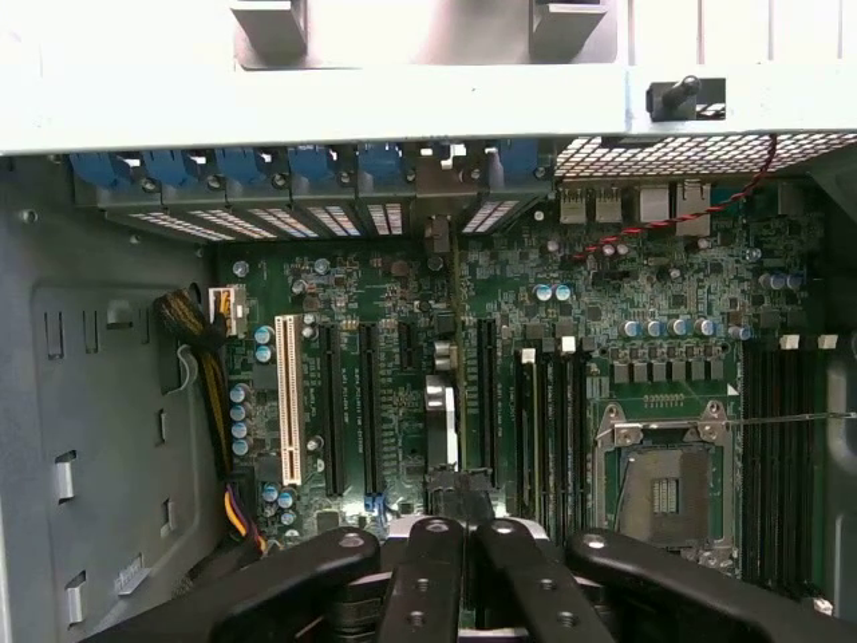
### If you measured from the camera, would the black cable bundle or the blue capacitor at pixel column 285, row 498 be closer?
the black cable bundle

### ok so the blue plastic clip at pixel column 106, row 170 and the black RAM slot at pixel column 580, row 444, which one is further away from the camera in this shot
the black RAM slot

